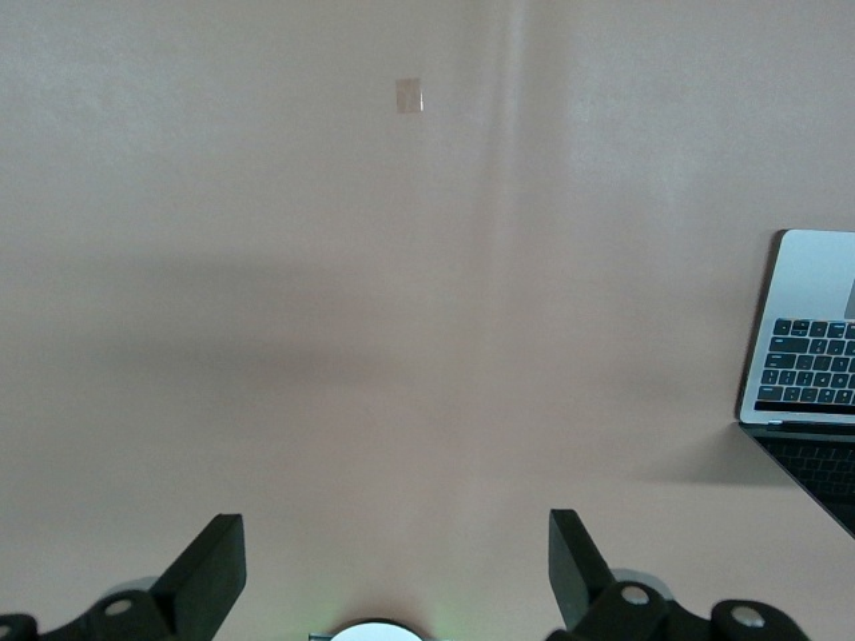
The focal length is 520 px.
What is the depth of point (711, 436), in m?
0.57
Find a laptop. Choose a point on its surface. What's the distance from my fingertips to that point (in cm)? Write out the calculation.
Where the fingertips would meet: at (399, 521), depth ≈ 16.4 cm
Laptop: at (796, 394), depth ≈ 55.5 cm
Ahead = object depth − fingertip depth = 55.5 − 16.4 = 39.1 cm
Right of the fingertips ≈ 40.5 cm
Down from the fingertips ≈ 1.2 cm
Total distance = √(ahead² + right² + down²) = √(39.1² + 40.5² + 1.2²) = 56.3 cm
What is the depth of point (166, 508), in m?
0.59
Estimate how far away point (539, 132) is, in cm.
48.0
